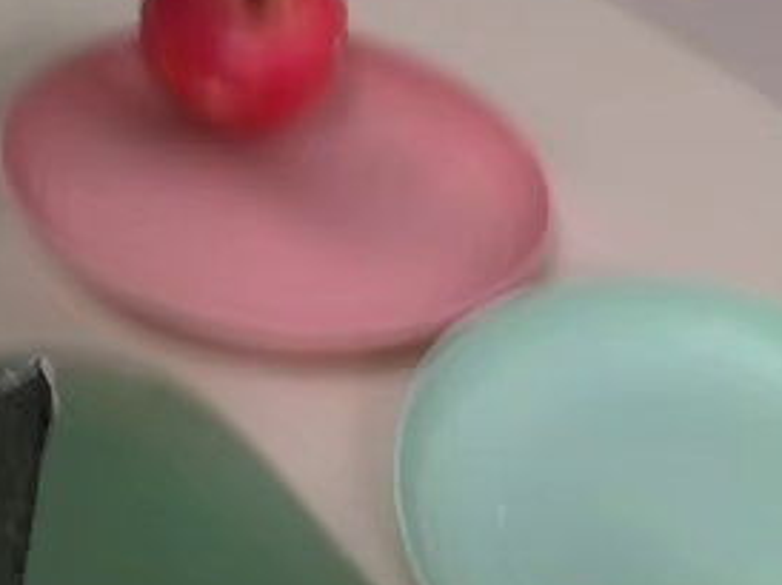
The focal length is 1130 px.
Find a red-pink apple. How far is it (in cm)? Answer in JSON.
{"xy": [246, 24], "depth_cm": 38.0}
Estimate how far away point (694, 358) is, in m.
0.37
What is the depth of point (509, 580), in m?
0.30
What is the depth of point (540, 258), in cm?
39.8
